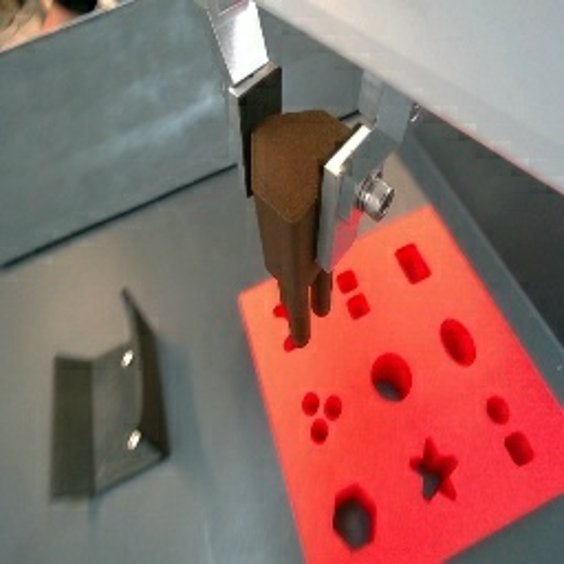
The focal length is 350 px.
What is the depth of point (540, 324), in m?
0.364
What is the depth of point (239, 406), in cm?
37.0
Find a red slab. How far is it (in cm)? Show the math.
Position in the image: (415, 369)
Edges: (280, 456), (519, 343)
Apparent span = sqrt((519 - 280)**2 + (456 - 343)**2) = 264 px
Real span ~ 22.9 cm
Depth = focal length * real span / apparent span = 350 * 22.9 / 264 = 30.4 cm
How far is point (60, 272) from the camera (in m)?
0.484
